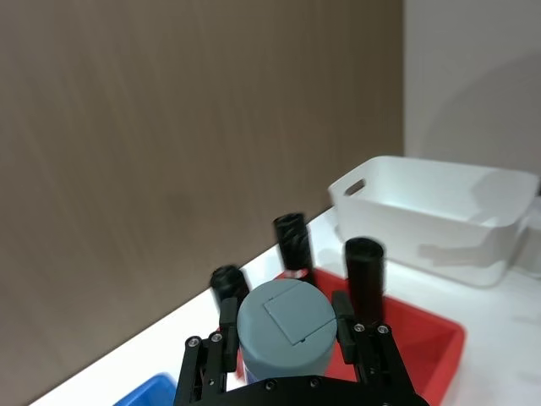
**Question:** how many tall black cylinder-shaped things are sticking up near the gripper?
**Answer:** three of them

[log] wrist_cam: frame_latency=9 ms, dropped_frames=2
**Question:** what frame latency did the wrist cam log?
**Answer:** the logged frame latency was 9 ms.

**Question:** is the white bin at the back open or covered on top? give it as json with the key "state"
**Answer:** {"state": "open"}

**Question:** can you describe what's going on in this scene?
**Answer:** a black gripper is at the bottom of the view, with a round grey-lidded item between its fingers. around it on a white surface are some bins and a few dark cylindrical things standing up. a brown wood-look panel fills the left side, with a pale wall on the right.

**Question:** What's the distance to the black cylinders @ (293, 241) from the camera position, in centimetres?
**Answer:** Approx. 43.3 cm.

